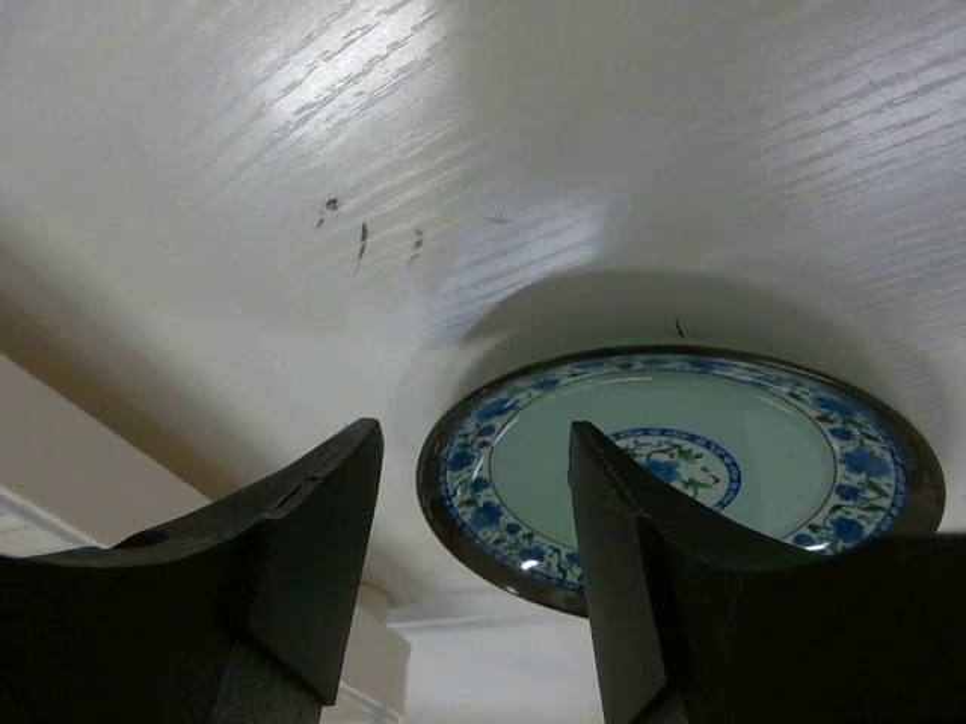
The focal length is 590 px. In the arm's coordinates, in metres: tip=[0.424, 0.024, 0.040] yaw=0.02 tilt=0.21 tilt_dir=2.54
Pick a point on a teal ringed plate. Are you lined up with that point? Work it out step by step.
Teal ringed plate: pixel (886, 486)
Where the gripper would land: (482, 397)
Gap right in the image ≈ 0.114 m
Gap up in the image ≈ -0.023 m
Image right, in the arm's axes = (cos(yaw), sin(yaw)) = (cos(0.02), sin(0.02)) = (1.000, 0.020)
Image up, in the arm's axes = (-sin(yaw), cos(yaw)) = (-0.020, 1.000)
Move = gap right · image right + gap up · image up = 0.114 · (1.000, 0.020) + (-0.023) · (-0.020, 1.000) = (0.114, -0.021) m
Target = tip + move = (0.424, 0.024) + (0.114, -0.021) = (0.538, 0.003) m
Distance to move = √(0.114² + (-0.021)²) = 0.116 m
Lined up (within 0.02 m)? 0.116 ≥ 0.02, so no
